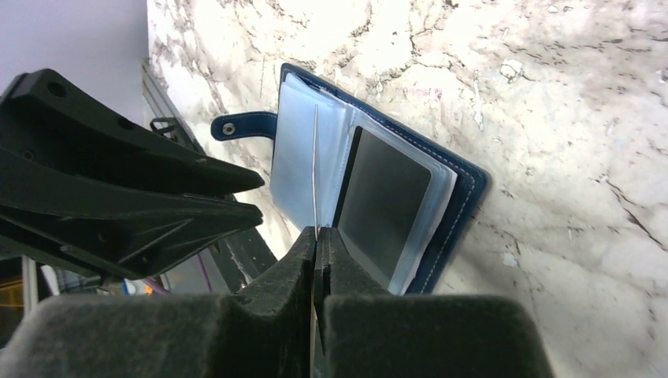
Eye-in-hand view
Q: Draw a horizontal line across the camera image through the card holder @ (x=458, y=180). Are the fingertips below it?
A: Yes.
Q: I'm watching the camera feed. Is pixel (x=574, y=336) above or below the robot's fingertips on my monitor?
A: In the image, pixel (x=574, y=336) is below the robot's fingertips.
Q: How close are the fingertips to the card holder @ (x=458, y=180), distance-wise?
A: That's about 6.2 centimeters.
